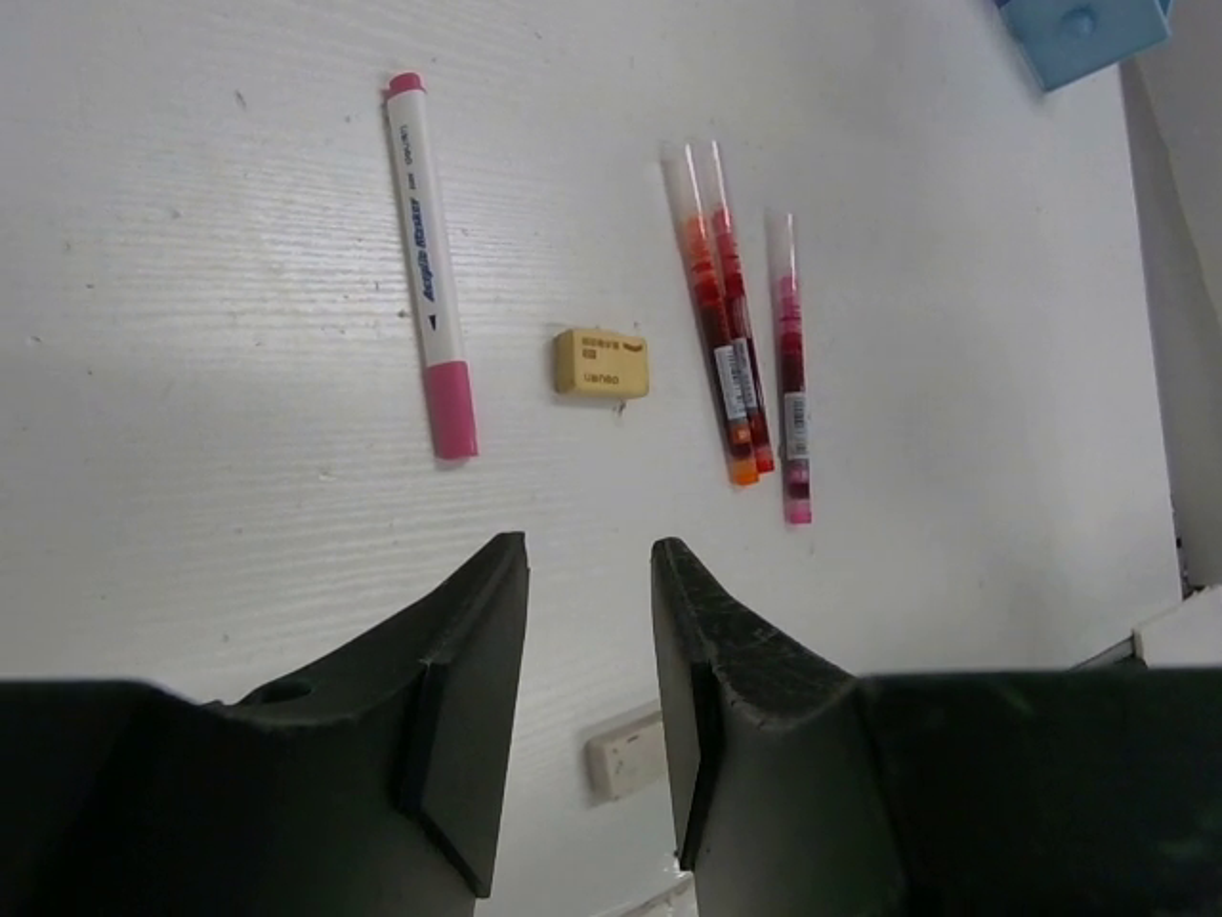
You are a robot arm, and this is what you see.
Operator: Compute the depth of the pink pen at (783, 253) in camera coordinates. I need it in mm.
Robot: The pink pen at (783, 253) sits about 343 millimetres away.
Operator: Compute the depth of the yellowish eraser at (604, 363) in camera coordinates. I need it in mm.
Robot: The yellowish eraser at (604, 363) sits about 262 millimetres away.
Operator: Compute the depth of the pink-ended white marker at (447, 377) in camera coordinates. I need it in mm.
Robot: The pink-ended white marker at (447, 377) sits about 234 millimetres away.
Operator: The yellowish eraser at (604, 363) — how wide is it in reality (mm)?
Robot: roughly 23 millimetres
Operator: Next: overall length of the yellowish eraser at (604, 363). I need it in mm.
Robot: Approximately 34 millimetres.
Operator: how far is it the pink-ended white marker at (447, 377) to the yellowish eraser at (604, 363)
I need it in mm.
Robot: My estimate is 57 millimetres.
